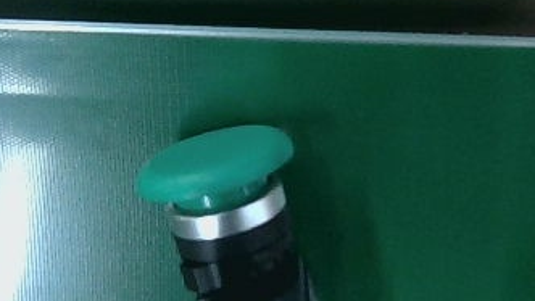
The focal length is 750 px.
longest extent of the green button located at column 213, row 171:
0.039 metres
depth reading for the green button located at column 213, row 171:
0.175 metres
